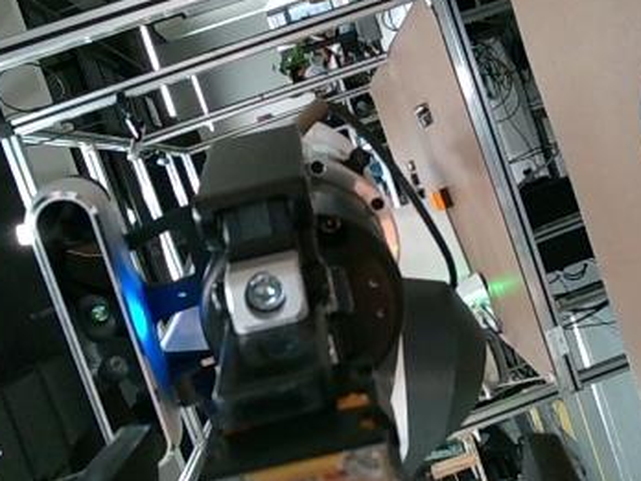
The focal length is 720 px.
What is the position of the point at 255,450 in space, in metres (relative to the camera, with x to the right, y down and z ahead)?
(-0.013, 0.042, 0.148)

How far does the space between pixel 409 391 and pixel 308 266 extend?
7.63 inches

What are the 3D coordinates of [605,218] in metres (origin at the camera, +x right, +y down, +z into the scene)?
(0.480, -0.037, 1.162)

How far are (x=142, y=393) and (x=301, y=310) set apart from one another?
154mm

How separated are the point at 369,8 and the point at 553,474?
6.293ft

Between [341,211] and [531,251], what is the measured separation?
1830 mm

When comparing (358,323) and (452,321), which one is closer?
(358,323)

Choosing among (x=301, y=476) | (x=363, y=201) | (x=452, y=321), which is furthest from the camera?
(x=452, y=321)

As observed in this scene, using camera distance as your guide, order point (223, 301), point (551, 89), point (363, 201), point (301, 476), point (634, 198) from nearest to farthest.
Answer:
point (301, 476), point (223, 301), point (363, 201), point (634, 198), point (551, 89)

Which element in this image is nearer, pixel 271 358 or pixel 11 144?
pixel 271 358

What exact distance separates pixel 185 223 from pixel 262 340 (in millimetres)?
116

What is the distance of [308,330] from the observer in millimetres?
159

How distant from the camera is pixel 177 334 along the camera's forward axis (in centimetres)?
28.9

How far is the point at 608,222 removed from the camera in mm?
1149

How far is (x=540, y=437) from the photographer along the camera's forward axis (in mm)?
140

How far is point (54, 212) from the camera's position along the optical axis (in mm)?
267

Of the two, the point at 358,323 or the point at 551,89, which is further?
the point at 551,89

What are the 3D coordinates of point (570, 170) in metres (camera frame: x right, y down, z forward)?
(0.447, -0.125, 1.237)

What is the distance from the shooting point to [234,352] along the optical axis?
0.16 m

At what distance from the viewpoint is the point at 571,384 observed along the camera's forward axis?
2039mm

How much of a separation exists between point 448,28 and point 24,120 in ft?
3.75

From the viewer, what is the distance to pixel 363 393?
0.531ft

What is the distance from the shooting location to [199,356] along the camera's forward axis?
291 millimetres
